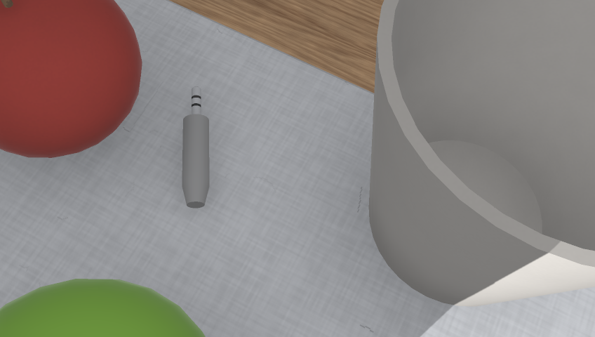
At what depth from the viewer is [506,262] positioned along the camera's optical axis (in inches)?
4.55

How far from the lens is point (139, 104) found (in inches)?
8.55

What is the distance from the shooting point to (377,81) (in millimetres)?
121

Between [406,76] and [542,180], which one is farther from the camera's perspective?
[542,180]

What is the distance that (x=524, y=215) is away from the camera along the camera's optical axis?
201mm

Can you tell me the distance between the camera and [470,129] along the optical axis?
206mm

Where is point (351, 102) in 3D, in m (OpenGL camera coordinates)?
(0.021, 0.026, -0.222)

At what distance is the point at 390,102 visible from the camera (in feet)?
0.37

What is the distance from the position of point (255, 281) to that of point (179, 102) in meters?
0.07

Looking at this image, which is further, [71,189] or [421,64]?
[71,189]

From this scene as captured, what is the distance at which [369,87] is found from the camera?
97.7 centimetres

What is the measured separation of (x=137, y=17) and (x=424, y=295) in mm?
157

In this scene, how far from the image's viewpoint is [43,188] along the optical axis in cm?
20.1

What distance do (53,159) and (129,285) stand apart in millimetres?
84

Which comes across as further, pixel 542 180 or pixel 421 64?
pixel 542 180

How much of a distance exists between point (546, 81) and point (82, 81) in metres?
0.14

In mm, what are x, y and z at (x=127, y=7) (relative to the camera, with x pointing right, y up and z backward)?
(-70, 67, -236)
